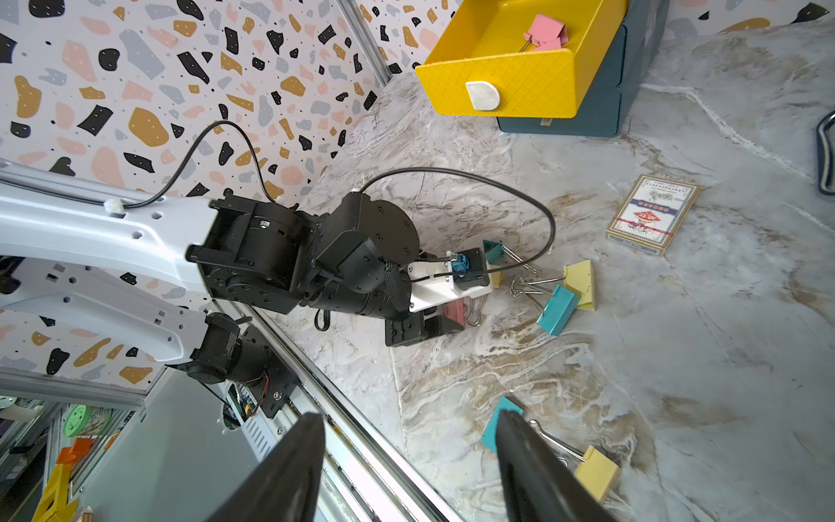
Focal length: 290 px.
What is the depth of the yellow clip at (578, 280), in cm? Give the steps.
Real size ≈ 5.3 cm
Endpoints: (577, 263), (581, 309)
Apparent size = √((581 - 577)² + (309 - 263)²) = 46 px
Depth = focal length · real size / apparent size = 290 · 5.3 / 46 = 33.4 cm
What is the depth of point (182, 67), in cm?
59.1
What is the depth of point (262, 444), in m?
0.457
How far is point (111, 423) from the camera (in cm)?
67.7
